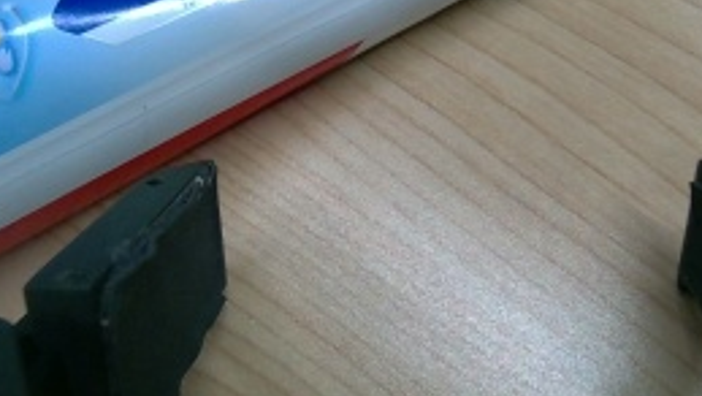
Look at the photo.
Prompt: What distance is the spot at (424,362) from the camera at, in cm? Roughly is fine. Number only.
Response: 10

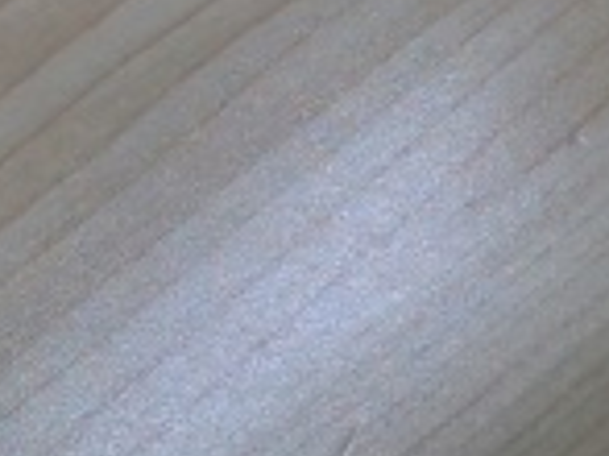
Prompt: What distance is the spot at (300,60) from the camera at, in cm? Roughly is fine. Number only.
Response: 12

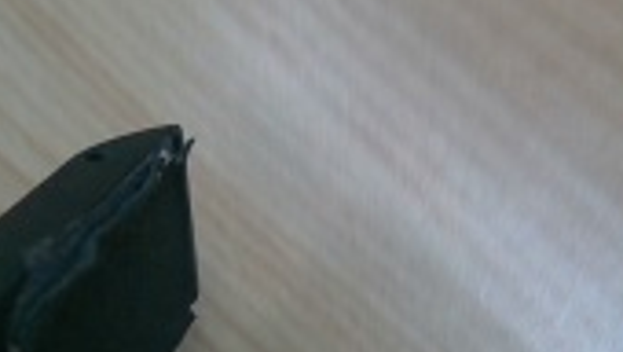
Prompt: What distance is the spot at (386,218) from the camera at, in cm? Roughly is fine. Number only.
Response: 12

